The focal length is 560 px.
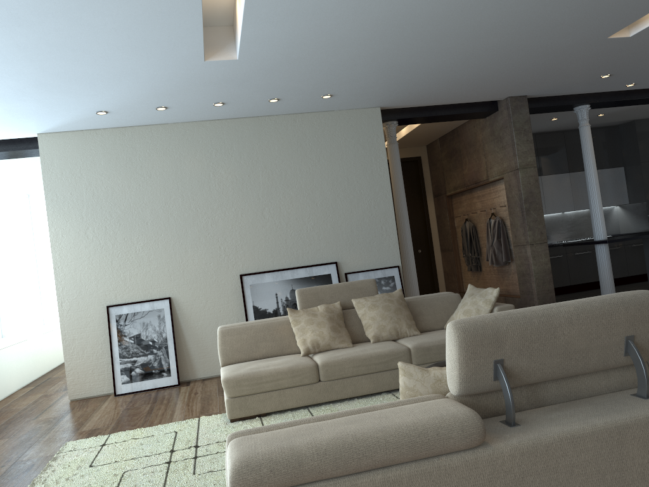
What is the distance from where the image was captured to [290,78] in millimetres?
5547

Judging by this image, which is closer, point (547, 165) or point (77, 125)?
point (77, 125)

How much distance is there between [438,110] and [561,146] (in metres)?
4.20

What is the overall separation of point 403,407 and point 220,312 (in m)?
5.00

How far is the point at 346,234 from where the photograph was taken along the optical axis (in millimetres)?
6912

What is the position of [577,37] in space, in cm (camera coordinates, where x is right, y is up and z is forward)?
(245, 199, 544)

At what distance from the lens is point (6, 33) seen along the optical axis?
12.5ft

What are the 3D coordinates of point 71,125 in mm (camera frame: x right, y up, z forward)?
(-2762, 1290, 6132)

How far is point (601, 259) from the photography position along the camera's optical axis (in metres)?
8.08

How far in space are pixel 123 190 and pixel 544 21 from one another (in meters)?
4.68

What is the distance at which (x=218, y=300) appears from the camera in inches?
259

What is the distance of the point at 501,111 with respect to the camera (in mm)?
7641

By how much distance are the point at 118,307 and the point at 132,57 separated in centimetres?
297

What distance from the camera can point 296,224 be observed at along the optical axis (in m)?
6.80

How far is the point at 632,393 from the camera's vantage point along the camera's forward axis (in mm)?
1983

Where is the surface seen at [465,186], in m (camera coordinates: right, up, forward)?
(2.25, 0.91, 8.96)

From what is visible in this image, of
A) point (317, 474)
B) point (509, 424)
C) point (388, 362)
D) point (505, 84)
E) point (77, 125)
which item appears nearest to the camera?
point (317, 474)

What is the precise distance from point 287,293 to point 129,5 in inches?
149

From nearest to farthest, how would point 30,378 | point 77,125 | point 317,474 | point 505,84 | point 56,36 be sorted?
point 317,474
point 56,36
point 77,125
point 505,84
point 30,378

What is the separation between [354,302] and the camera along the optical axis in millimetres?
5230

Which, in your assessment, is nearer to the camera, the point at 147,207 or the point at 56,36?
the point at 56,36

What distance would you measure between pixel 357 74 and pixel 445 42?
3.20ft

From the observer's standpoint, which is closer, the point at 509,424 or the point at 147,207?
the point at 509,424
